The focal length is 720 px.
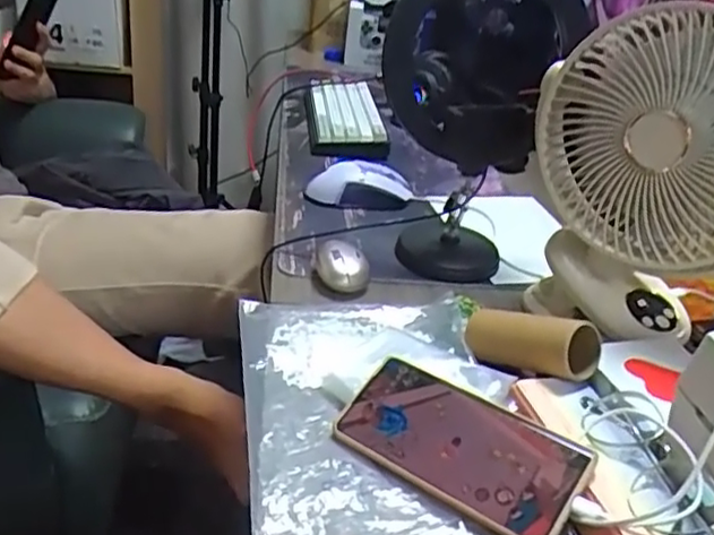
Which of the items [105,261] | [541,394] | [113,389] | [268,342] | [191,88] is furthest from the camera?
[191,88]

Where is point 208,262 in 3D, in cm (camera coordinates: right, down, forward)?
(-22.2, -0.7, 107.2)

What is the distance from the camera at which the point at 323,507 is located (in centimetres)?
44.7

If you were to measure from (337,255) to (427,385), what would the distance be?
20.9 centimetres

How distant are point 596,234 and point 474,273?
0.134 metres

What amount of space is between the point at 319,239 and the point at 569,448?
13.85 inches

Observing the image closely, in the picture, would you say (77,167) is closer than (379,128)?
No

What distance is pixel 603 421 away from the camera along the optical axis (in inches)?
19.05

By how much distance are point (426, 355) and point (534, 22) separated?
0.896 metres

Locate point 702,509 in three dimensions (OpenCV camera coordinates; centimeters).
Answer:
(19.7, 13.8, 41.5)

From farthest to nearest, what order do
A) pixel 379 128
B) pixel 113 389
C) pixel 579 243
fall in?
pixel 379 128 > pixel 113 389 > pixel 579 243

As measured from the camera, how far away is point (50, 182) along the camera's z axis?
4.711 ft

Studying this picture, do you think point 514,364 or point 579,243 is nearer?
point 514,364

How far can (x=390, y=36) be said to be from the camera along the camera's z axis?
666 millimetres

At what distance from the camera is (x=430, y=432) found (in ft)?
1.606

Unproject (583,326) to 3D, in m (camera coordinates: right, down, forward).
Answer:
(0.165, 0.043, 0.527)

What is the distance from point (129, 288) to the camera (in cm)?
108.0

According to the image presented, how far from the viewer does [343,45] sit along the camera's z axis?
1564 millimetres

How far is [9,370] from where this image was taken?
768mm

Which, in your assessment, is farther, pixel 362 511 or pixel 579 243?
pixel 579 243

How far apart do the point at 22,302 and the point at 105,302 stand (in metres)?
0.304

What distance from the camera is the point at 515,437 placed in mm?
471

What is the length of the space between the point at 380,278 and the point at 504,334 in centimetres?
18.2
